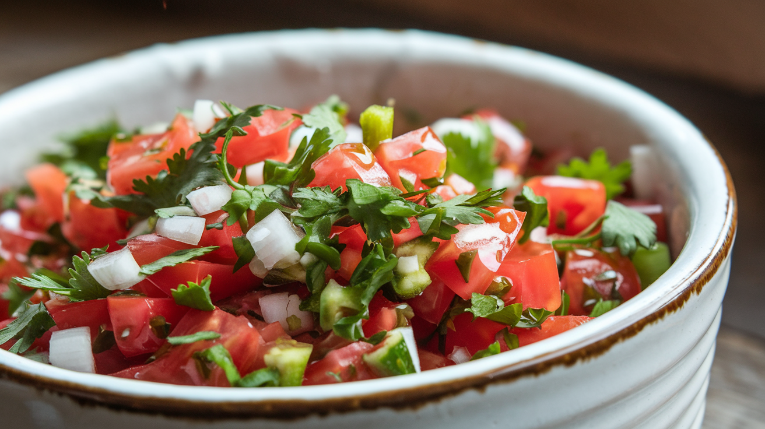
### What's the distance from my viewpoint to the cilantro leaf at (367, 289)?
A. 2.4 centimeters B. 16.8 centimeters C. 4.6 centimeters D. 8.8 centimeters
B.

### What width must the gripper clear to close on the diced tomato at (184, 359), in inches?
0.6 inches

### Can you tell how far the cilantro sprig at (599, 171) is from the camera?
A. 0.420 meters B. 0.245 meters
B.

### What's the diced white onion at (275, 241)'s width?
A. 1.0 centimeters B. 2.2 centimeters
A.

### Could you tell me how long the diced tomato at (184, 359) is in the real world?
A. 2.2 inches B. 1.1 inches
B.

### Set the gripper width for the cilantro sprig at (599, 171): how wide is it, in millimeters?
13 millimeters

